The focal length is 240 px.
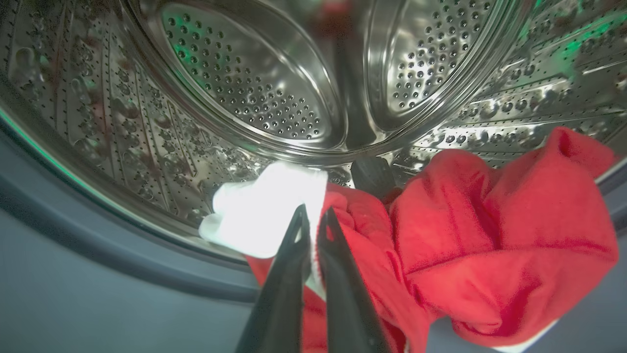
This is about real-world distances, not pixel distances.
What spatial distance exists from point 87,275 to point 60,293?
0.015m

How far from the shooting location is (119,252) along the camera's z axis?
0.141 meters

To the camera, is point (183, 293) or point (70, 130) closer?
point (183, 293)

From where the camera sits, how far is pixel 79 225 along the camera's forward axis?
5.22 inches

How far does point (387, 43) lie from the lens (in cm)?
32.2

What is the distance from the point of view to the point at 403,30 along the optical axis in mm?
311

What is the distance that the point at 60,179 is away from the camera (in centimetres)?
13.4

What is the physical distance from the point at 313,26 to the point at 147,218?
307mm

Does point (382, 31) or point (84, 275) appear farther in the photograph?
point (382, 31)

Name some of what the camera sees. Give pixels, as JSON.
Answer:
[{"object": "clothes", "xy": [490, 235]}, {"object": "drum", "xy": [245, 74]}]

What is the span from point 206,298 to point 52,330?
72mm

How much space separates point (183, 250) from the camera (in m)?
0.167

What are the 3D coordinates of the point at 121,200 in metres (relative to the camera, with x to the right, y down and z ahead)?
(-0.133, 0.008, 0.162)

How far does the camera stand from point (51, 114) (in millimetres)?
224

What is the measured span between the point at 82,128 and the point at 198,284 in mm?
241

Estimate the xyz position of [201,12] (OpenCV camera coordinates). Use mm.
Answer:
(-145, -228, 299)

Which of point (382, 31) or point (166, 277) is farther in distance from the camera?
point (382, 31)

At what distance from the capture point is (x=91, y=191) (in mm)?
149
